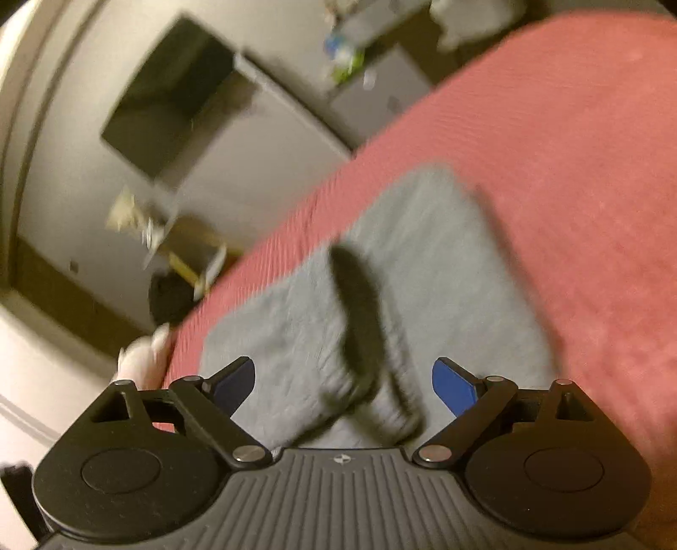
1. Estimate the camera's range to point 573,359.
0.15 m.
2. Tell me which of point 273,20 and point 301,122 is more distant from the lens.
Point 301,122.
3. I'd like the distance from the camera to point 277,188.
1.89 m.
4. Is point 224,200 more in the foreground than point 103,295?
Yes.
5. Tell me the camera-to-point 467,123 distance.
0.36 m.
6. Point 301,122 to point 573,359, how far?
1.82 m.
